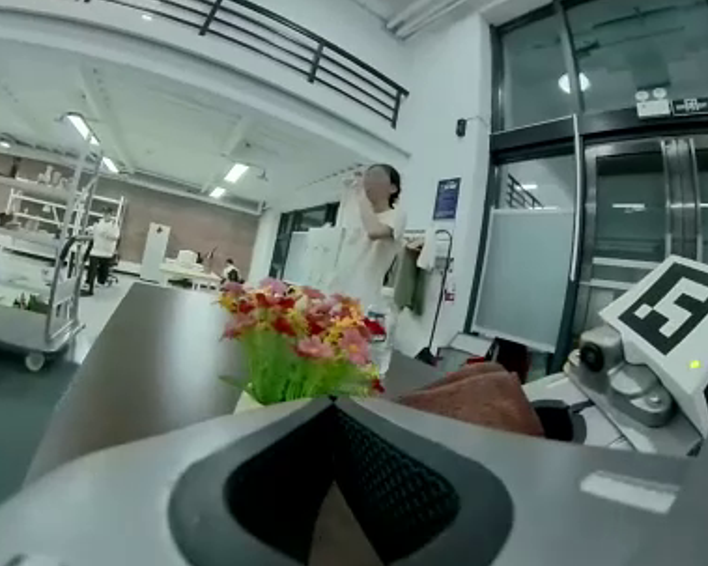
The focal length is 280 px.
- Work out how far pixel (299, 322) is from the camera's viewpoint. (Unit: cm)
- roughly 26 centimeters
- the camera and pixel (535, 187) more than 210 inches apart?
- no
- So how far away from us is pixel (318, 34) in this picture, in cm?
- roughly 255 centimeters
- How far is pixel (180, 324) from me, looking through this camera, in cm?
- roughly 62 centimeters
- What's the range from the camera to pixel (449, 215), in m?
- roughly 2.68 meters
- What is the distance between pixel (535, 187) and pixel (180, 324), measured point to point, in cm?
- roughly 293 centimeters
